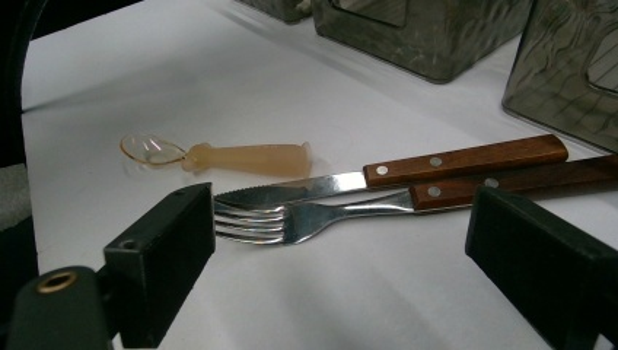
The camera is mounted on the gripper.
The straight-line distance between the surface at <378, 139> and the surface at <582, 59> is 0.102m.
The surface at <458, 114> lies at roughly 0.197m from the camera.
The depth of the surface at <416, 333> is 0.120m.
